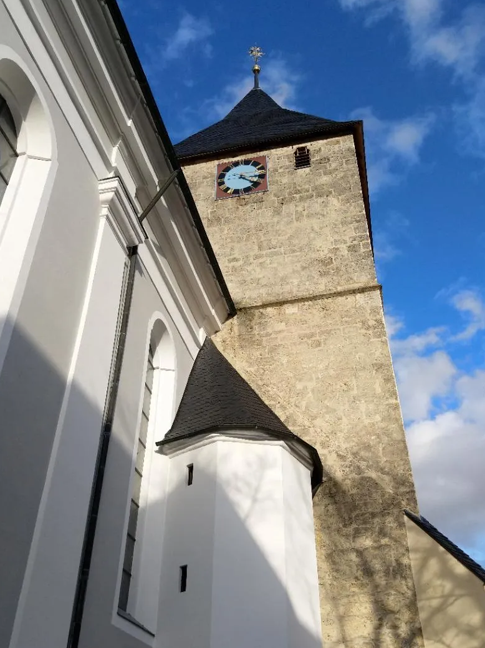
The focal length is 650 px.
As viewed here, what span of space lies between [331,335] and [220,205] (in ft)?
16.9

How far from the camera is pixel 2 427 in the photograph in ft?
16.3

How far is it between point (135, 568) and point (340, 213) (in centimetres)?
924

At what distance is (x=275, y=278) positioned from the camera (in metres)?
13.6

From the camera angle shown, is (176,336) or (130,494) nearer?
(130,494)

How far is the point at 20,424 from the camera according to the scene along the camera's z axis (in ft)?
17.1

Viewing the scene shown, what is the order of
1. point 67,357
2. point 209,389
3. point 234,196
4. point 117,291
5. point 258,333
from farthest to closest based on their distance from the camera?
1. point 234,196
2. point 258,333
3. point 209,389
4. point 117,291
5. point 67,357

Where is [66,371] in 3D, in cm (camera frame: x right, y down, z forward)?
(-168, 45, 619)

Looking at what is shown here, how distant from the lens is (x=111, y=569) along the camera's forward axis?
20.9 feet

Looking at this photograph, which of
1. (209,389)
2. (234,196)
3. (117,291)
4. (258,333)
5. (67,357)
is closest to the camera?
(67,357)

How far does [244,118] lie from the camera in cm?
2105

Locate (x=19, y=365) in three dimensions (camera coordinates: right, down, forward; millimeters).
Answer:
(-1826, 339, 5315)

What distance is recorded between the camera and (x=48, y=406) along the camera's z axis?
18.7 ft

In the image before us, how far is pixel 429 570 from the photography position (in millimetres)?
8860

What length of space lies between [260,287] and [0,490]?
9.18 metres

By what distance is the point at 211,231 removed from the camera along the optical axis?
1504 centimetres

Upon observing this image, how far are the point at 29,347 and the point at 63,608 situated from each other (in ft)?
7.19

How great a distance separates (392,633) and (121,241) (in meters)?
6.20

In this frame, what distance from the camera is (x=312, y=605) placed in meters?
7.66

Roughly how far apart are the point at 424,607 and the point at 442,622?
0.31 meters

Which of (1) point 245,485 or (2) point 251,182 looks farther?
(2) point 251,182

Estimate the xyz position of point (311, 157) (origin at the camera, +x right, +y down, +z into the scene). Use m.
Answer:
(1.67, -4.03, 15.91)

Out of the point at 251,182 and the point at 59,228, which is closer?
the point at 59,228
